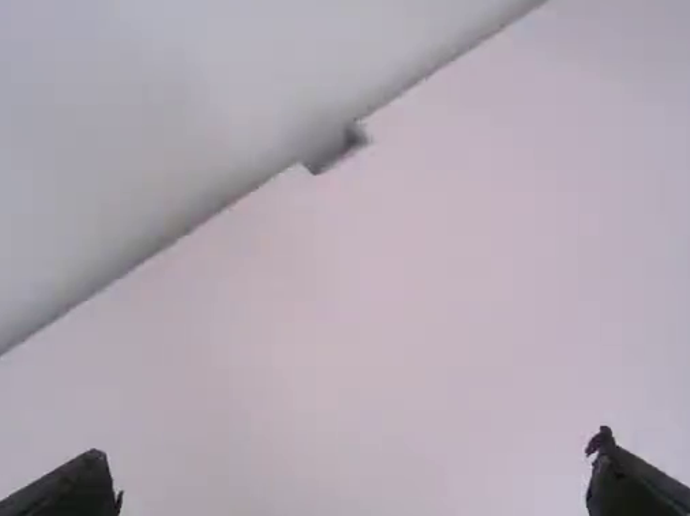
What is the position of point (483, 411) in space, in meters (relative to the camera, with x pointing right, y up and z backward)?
(0.093, -0.104, -0.352)

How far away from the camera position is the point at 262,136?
1.634 ft

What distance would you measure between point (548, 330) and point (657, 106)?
0.239 m

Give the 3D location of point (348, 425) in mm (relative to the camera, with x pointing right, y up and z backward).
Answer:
(2, -117, -365)

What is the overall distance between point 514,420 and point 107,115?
366 millimetres

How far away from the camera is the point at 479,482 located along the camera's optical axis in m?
0.328

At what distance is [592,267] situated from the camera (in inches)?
15.46

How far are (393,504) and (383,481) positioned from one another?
0.015 m

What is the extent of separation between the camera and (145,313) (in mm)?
451

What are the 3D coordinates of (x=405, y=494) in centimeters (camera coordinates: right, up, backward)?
(3.9, -15.2, -33.3)

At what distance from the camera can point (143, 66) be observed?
0.396 metres

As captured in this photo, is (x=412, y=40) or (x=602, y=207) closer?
(x=602, y=207)

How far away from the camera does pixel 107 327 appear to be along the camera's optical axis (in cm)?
45.2

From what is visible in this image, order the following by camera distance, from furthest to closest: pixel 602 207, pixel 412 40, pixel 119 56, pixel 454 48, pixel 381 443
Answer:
pixel 454 48 > pixel 412 40 > pixel 602 207 > pixel 119 56 > pixel 381 443

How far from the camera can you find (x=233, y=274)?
455 mm

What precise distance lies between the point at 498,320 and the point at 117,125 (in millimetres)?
323

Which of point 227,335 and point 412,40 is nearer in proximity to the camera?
point 227,335

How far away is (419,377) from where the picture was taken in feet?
1.226

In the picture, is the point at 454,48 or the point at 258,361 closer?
the point at 258,361

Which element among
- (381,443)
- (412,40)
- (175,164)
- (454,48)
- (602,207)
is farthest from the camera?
(454,48)

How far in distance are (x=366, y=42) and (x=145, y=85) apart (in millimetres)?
203

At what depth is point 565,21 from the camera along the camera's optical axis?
54.3cm

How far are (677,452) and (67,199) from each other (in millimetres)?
471
